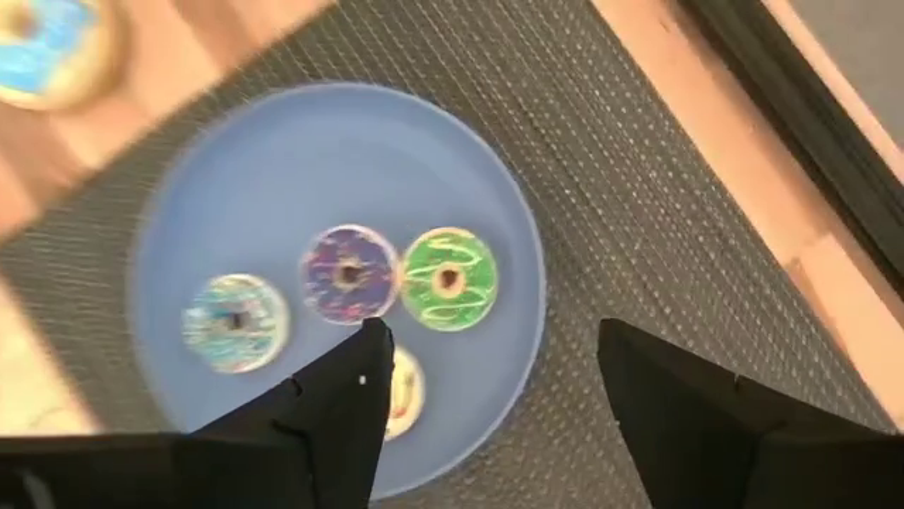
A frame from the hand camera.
(1) Is the width of the purple mini donut at x=349, y=259 smaller than 3cm? Reply YES or NO.
Solution: NO
(2) Is the 6cm finger gap too small to fit the green mini donut at x=449, y=283? Reply YES or NO.
Solution: NO
(3) The blue mini donut at x=236, y=316 is the target. Which way does the green mini donut at x=449, y=283 have to move in the image to reach it, right or left?
Solution: left
(4) With the gripper fingers opening to 9.8cm, is the blue mini donut at x=236, y=316 too wide to fit between them? Reply YES or NO.
Solution: NO
(5) the move from the green mini donut at x=449, y=283 to the purple mini donut at x=349, y=259 in camera left/right, up/down, forward/back? Give it in cm. Roughly is fine.
Solution: left: 5, then up: 1, then back: 0
